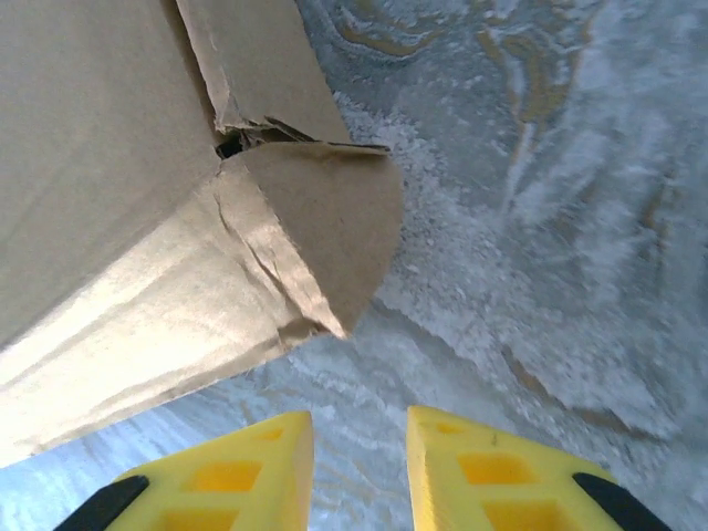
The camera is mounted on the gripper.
How far is the cardboard near x=202, y=262 from my fingertips?
Answer:
Looks like 0.057 m.
